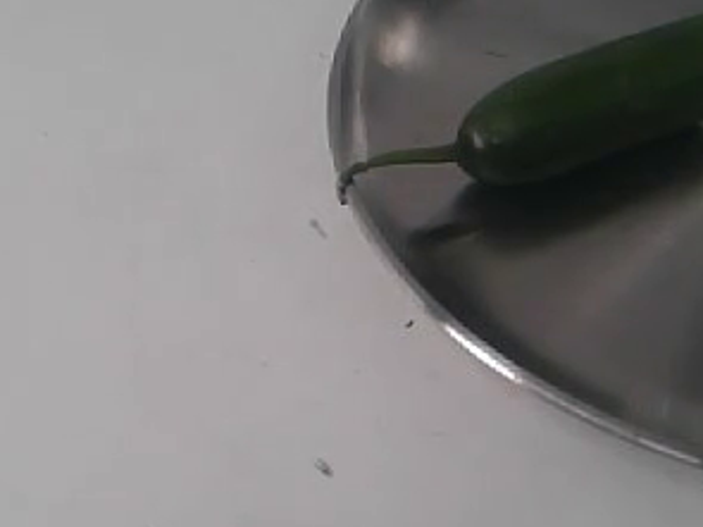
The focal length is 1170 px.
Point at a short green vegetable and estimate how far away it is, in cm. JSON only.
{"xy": [616, 96], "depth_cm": 29.3}
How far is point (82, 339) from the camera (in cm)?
28.7
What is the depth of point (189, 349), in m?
0.281
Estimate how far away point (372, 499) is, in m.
0.247
